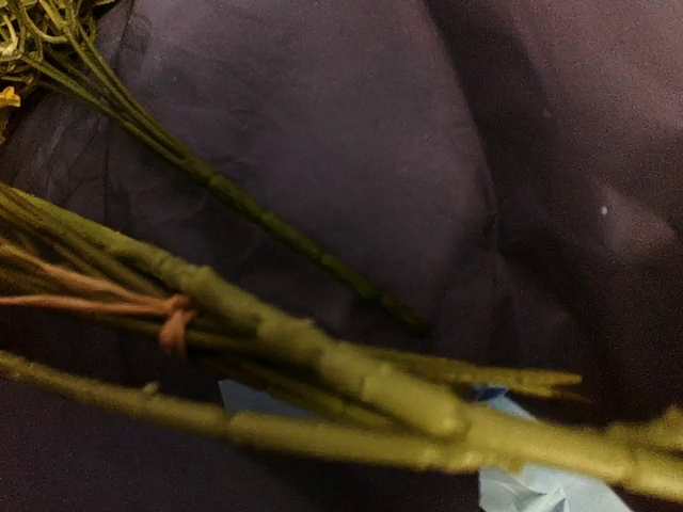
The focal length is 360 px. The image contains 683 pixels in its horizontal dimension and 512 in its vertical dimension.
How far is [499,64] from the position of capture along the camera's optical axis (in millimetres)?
108

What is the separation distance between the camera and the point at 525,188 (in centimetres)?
10.2

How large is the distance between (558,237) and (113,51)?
0.189 meters

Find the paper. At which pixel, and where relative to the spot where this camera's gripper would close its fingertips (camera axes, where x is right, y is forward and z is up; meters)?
[374, 139], offset (0.006, 0.011, 0.092)

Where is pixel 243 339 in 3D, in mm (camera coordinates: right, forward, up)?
(-27, 87, -19)

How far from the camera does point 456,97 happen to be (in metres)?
0.106

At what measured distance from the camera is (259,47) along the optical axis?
11.0cm

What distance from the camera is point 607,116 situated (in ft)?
0.345

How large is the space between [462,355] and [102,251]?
11.5 cm

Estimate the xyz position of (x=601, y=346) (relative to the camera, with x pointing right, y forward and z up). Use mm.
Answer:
(81, 95, -26)

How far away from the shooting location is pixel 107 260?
0.096m

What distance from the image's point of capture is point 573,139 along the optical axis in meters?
0.104

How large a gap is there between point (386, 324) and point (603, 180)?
9.1cm

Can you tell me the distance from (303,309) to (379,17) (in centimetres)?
10.8

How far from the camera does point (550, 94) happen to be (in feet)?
0.349
